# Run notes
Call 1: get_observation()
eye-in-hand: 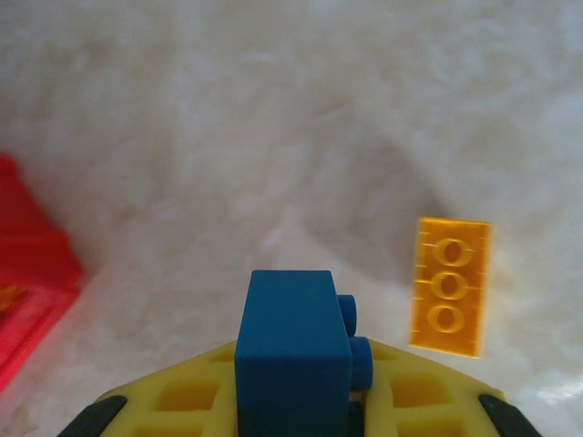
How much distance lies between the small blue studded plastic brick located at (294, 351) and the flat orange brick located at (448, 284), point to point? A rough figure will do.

5 inches

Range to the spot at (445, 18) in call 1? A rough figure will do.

8 inches

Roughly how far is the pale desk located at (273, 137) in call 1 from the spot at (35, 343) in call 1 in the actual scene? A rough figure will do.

9 inches

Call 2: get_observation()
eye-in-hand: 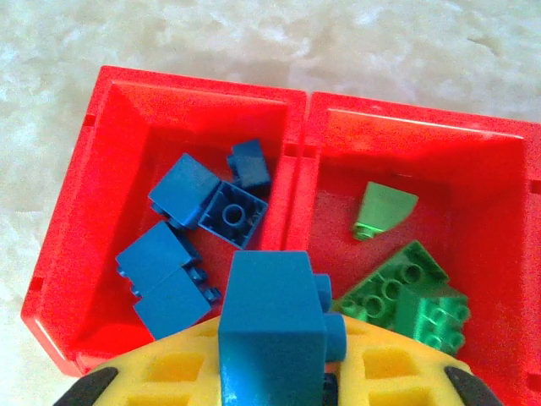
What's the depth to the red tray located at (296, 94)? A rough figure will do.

7 inches

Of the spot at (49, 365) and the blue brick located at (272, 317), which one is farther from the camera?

the spot at (49, 365)

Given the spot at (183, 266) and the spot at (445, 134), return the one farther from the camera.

the spot at (183, 266)

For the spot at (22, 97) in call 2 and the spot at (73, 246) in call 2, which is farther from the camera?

the spot at (22, 97) in call 2

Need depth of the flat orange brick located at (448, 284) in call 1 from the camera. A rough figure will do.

7 inches

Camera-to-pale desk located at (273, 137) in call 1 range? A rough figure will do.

9 inches

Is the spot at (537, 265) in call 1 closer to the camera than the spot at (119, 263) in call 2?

yes

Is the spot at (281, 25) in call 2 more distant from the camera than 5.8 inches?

yes

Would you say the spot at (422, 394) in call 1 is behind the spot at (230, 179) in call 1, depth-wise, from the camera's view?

no

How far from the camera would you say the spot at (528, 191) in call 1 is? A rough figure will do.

7 inches

